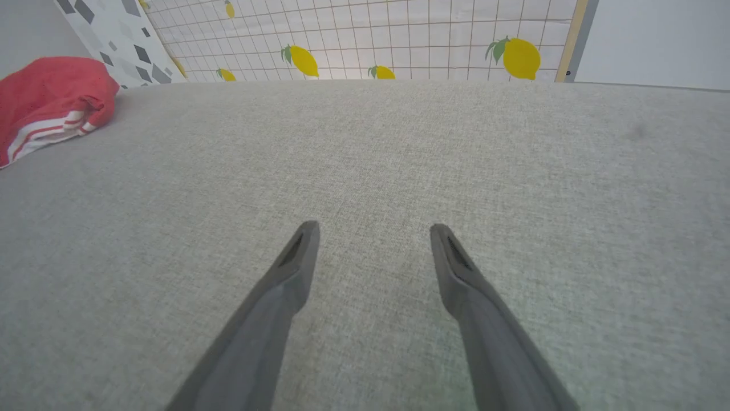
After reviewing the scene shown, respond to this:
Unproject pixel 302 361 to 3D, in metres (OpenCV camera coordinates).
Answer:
(-0.022, 0.056, 0.099)

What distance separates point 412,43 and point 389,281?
0.740 m

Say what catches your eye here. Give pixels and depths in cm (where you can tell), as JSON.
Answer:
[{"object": "garment", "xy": [52, 91]}, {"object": "lemon-patterned tiled wall", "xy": [399, 39], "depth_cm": 70.9}]

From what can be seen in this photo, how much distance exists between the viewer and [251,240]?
14.2cm

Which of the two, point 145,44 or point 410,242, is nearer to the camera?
point 410,242

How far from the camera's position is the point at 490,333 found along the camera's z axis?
2.62 inches

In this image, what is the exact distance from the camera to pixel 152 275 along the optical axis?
13.6cm

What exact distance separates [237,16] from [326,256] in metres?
0.975

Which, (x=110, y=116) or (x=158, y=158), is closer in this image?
(x=158, y=158)

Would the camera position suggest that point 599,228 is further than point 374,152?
No

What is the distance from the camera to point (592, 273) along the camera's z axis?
0.348ft

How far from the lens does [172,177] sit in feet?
0.640

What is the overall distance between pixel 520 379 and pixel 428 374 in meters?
0.042

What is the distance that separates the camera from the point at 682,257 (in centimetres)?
10.5

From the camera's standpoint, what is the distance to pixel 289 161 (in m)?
0.187

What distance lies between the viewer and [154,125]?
27.0cm

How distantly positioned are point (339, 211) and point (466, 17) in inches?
26.75

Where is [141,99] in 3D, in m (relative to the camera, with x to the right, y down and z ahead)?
(-0.289, -0.135, 0.353)
